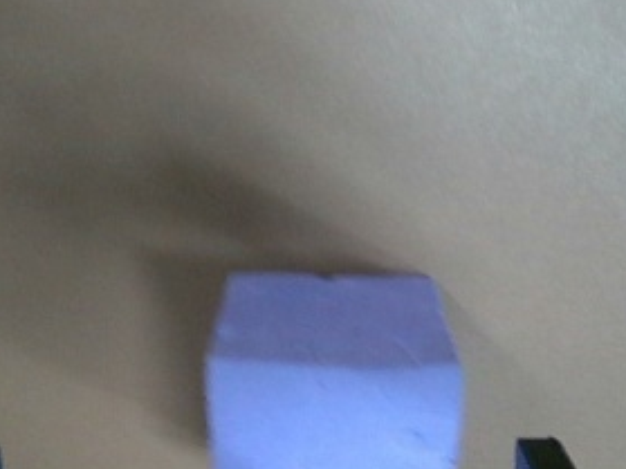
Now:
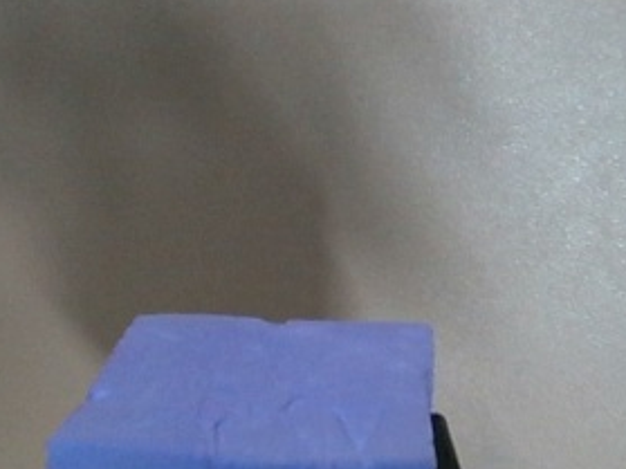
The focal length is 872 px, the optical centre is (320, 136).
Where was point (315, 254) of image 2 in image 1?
[173, 41]
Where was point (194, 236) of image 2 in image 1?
[56, 70]
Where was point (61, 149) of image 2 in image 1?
out of view
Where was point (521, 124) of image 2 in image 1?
out of view
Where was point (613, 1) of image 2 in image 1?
out of view
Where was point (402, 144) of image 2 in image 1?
out of view
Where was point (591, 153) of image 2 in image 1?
out of view
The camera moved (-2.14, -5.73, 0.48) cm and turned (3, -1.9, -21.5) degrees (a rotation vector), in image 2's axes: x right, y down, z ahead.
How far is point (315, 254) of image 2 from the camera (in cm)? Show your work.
Same point in image 1: (173, 41)
Lens distortion: small
With the camera's turn undone = (173, 41) rotated by (-3, 1.9, 21.5) degrees = (239, 45)
Shift in y = 45 − 254 = -209 px
Pixels from centre = 45 − 136 = -91 px
Depth = (focal length × move down − pixels from centre × move ahead) / shift = (872 × (-5.73) − (-91) × 0.48) / (-209) = (-4996.56 − (-43.68)) / (-209) = -4952.88 / (-209) = 23.7 cm
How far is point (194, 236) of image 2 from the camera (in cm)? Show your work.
Same point in image 1: (56, 70)
Lens distortion: small
With the camera's turn undone = (56, 70) rotated by (-3, 1.9, 21.5) degrees = (121, 30)
Shift in y = 30 − 236 = -206 px
Pixels from centre = 30 − 136 = -106 px
Depth = (focal length × move down − pixels from centre × move ahead) / shift = (872 × (-5.73) − (-106) × 0.48) / (-206) = (-4996.56 − (-50.88)) / (-206) = -4945.68 / (-206) = 24.0 cm
